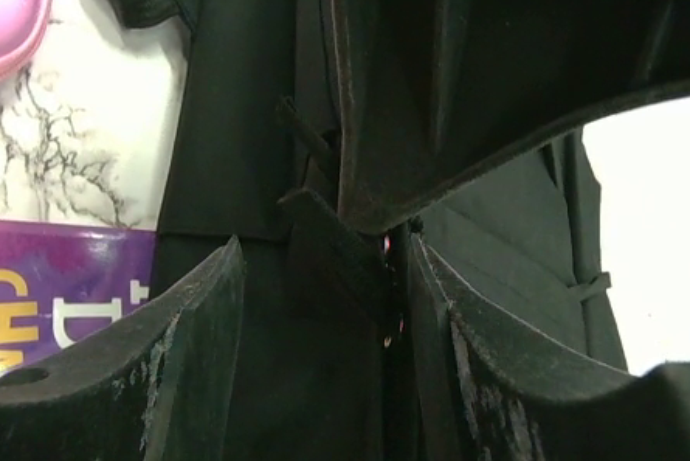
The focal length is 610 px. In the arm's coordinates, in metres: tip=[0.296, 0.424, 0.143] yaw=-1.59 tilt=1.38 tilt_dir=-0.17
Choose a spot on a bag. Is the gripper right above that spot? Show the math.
Bag: at (236, 86)
Spot straight below the gripper: (133, 344)
Error right in the image ≈ 0.016 m
Error up in the image ≈ 0.107 m
Image right, in the arm's axes = (cos(yaw), sin(yaw)) = (cos(-1.59), sin(-1.59)) = (-0.019, -1.000)
Image up, in the arm's axes = (-sin(yaw), cos(yaw)) = (1.000, -0.019)
Move = error right × image right + error up × image up = 0.016 × (-0.019, -1.000) + 0.107 × (1.000, -0.019) = (0.107, -0.018) m
New position = tip + move = (0.296, 0.424) + (0.107, -0.018) = (0.403, 0.406) m
Length of the move = √(0.107² + (-0.018)²) = 0.109 m
Lined up (within 0.02 m)? 0.109 ≥ 0.02, so no
